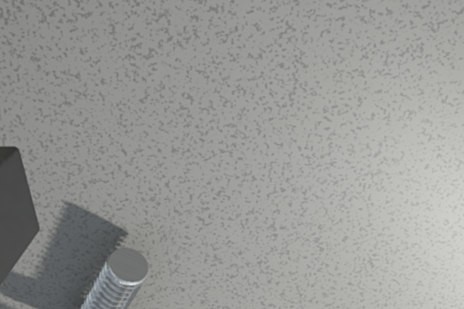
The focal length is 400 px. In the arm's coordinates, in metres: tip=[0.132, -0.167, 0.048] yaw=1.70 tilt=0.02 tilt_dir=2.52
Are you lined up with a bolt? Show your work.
Bolt: pixel (113, 286)
Spot straight below the gripper: (251, 100)
Offset right in the image ≈ -0.048 m
Offset up in the image ≈ -0.061 m
Image right, in the arm's axes = (cos(yaw), sin(yaw)) = (cos(1.70), sin(1.70)) = (-0.129, 0.992)
Image up, in the arm's axes = (-sin(yaw), cos(yaw)) = (-0.992, -0.129)
Move = offset right × image right + offset up × image up = -0.048 × (-0.129, 0.992) + (-0.061) × (-0.992, -0.129) = (0.067, -0.040) m
Target = tip + move = (0.132, -0.167) + (0.067, -0.040) = (0.199, -0.207) m
Distance to move = √(0.067² + (-0.040)²) = 0.078 m
Lined up (within 0.02 m)? 0.078 ≥ 0.02, so no
